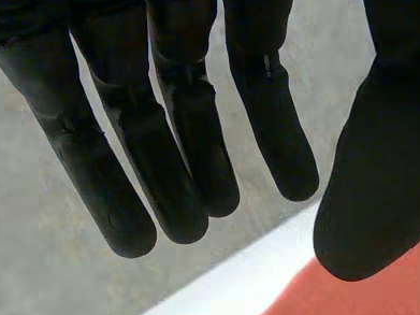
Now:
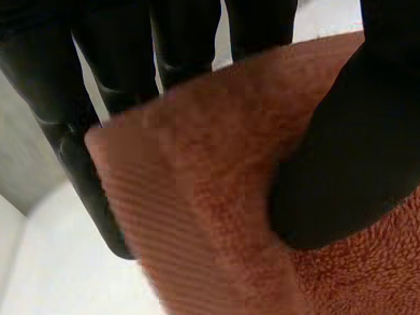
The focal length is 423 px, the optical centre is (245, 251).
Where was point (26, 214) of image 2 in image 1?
out of view
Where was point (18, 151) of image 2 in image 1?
out of view
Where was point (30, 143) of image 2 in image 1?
out of view
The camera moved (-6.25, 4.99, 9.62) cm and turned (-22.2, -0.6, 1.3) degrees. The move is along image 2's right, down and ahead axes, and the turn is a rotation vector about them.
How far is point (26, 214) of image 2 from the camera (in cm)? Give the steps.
Same point in image 1: out of view, so can't triangulate
Estimated depth ≈ 66.4 cm
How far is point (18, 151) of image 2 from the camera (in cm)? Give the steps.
Same point in image 1: out of view, so can't triangulate
Estimated depth ≈ 63.1 cm
